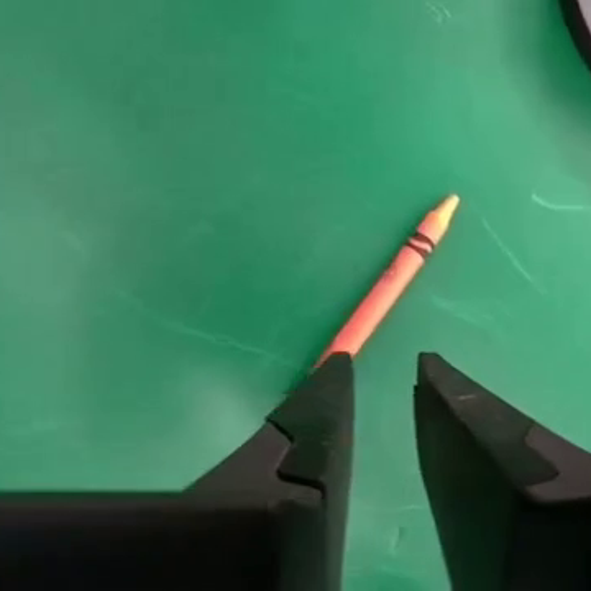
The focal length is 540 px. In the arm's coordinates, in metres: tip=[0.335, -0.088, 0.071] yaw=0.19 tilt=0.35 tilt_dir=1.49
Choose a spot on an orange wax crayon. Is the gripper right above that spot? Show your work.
Orange wax crayon: at (417, 248)
Spot straight below the gripper: (356, 342)
Error right in the picture ≈ 0.021 m
Error up in the picture ≈ 0.032 m
Picture right, in the arm's axes = (cos(yaw), sin(yaw)) = (cos(0.19), sin(0.19)) = (0.982, 0.189)
Picture up, in the arm's axes = (-sin(yaw), cos(yaw)) = (-0.189, 0.982)
Move = error right · picture right + error up · picture up = 0.021 · (0.982, 0.189) + 0.032 · (-0.189, 0.982) = (0.015, 0.035) m
Target = tip + move = (0.335, -0.088) + (0.015, 0.035) = (0.350, -0.053) m
Distance to move = √(0.015² + 0.035²) = 0.038 m
Lined up (within 0.02 m)? 0.038 ≥ 0.02, so no
